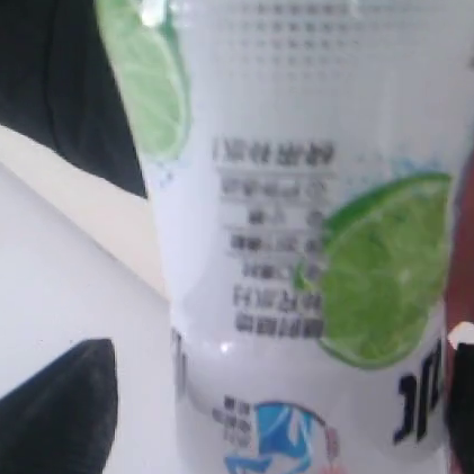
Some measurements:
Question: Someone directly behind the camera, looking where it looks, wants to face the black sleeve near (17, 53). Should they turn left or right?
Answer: Left.

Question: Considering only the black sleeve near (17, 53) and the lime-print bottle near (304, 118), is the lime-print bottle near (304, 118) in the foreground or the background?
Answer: The foreground.

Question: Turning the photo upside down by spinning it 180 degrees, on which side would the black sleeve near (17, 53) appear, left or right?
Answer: Right.

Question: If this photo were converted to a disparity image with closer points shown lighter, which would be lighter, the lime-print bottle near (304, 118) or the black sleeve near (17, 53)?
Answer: The lime-print bottle.

